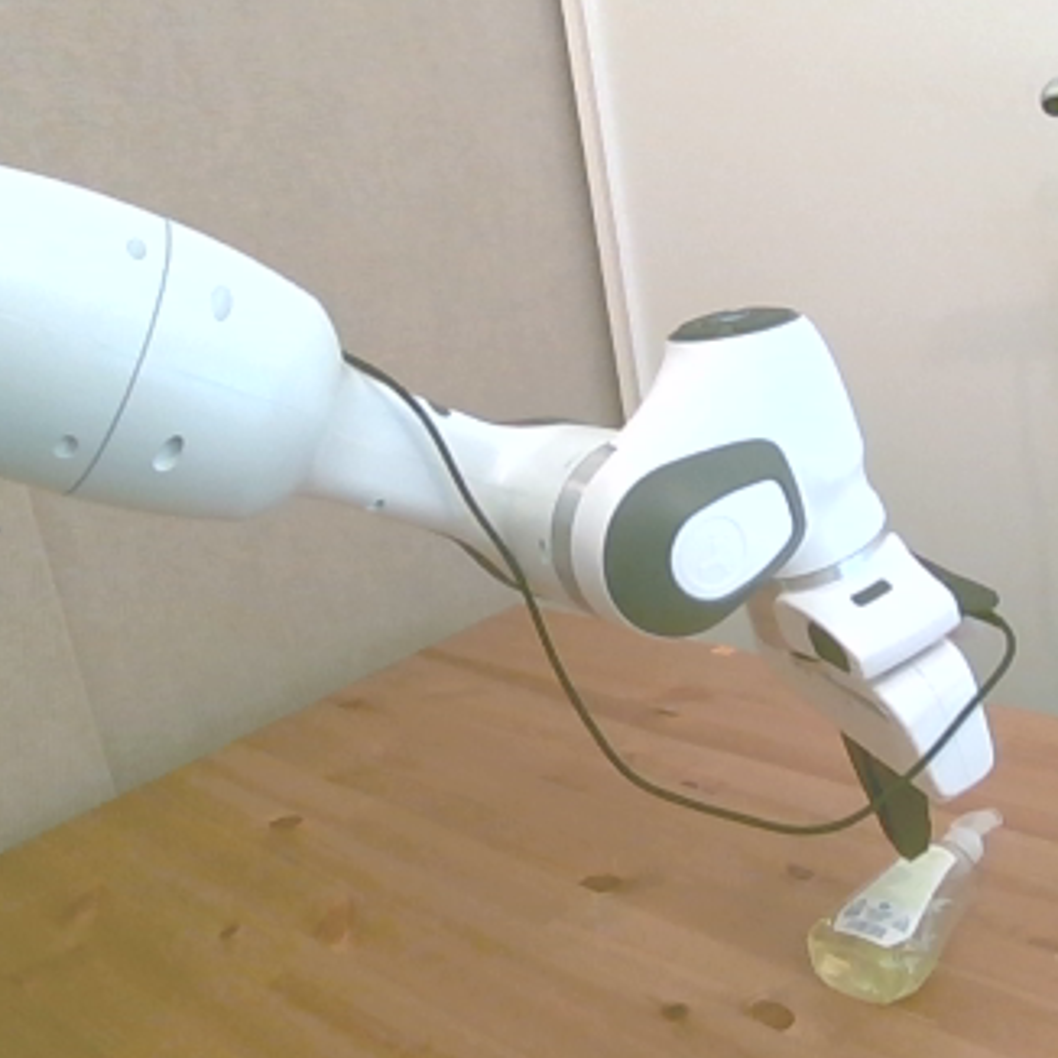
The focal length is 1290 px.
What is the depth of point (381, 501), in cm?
62.1
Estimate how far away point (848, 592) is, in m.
0.648
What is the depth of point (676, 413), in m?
0.602
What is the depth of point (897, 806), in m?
0.732
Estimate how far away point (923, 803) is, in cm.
74.2
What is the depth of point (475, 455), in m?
0.651
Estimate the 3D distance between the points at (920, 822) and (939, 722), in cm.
14.5
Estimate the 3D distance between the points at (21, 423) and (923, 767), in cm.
42.4
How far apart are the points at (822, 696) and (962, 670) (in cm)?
12.1
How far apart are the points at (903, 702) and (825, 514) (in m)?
0.099
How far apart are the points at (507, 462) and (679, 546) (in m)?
0.128
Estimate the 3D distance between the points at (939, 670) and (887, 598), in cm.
4.3
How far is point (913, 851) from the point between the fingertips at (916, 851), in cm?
1.4
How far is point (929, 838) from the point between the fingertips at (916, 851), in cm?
1.6
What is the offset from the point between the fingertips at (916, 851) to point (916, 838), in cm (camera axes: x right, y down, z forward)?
-0.2, -1.2, -1.5
